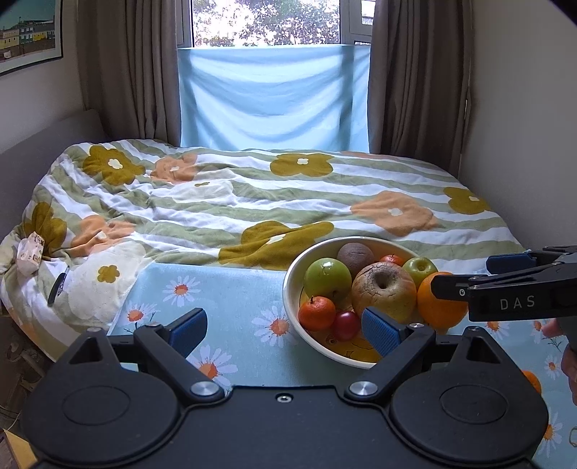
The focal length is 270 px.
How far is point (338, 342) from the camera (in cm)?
26.9
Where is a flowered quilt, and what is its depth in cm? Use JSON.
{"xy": [252, 201], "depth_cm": 89.8}
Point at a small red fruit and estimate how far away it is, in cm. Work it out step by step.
Location: (346, 325)
Edge pixels: (344, 311), (347, 341)
Span in the image = √((347 − 344)² + (341 − 311)²) = 30 px
Physical span ≈ 3.1 cm
Depth = focal length × physical span / span in the image = 270 × 3.1 / 30 = 27.9 cm
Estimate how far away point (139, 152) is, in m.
1.20
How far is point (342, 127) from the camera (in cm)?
143.9
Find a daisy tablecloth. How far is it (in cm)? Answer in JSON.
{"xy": [230, 295], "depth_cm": 33.5}
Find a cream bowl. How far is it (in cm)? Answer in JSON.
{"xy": [288, 288], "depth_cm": 29.7}
